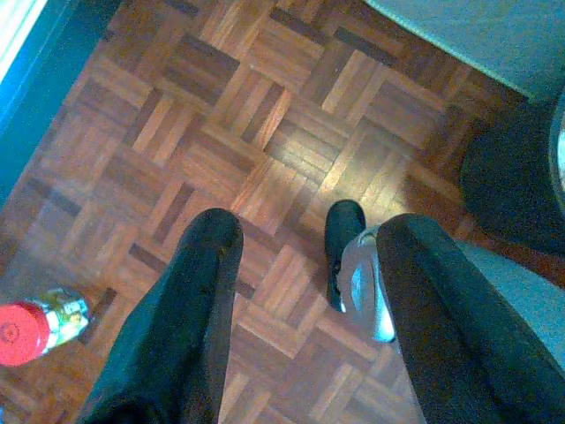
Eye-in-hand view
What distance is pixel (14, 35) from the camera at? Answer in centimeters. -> 57.2
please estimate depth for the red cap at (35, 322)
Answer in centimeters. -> 55.6
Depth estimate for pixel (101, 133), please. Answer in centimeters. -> 67.0
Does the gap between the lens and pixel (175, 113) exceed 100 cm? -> No
